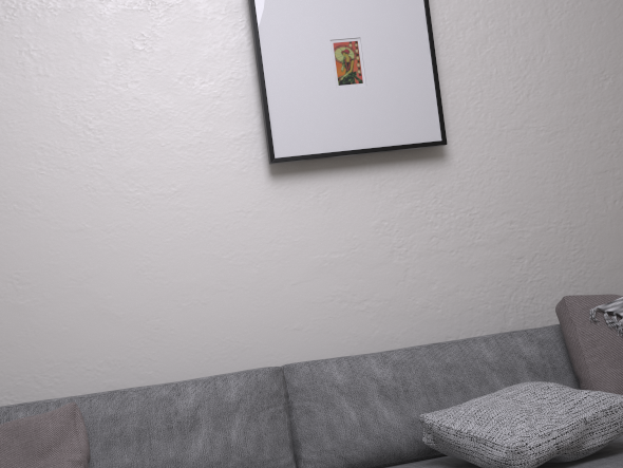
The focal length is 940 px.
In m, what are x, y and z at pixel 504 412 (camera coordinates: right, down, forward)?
(0.47, 0.44, 2.31)

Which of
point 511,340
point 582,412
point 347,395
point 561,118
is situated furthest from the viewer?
point 561,118

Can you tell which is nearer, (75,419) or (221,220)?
(75,419)

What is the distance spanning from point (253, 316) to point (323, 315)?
0.22 meters

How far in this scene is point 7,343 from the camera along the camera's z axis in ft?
8.96

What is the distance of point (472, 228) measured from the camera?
10.1ft

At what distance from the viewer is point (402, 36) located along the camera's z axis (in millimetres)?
3015

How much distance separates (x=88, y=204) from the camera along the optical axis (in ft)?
9.23

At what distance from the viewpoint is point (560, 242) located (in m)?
3.16

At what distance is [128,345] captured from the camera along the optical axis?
2810 millimetres

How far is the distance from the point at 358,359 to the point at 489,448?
547 millimetres

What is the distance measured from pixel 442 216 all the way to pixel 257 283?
25.6 inches

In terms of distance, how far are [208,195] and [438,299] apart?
2.67ft

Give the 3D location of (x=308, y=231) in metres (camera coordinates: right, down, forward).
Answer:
(-0.01, -0.01, 2.96)

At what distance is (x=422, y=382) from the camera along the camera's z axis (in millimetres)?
2651

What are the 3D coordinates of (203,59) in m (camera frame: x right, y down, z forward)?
(-0.34, -0.54, 2.93)

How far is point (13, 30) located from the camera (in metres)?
2.80

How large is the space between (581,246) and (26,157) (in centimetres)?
181

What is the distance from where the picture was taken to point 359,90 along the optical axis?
2.97 metres

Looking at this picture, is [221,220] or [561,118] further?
[561,118]

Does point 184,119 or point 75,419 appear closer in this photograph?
point 75,419

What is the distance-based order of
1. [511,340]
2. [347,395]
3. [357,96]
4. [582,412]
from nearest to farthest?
[582,412], [347,395], [511,340], [357,96]

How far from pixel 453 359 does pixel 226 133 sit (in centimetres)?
98
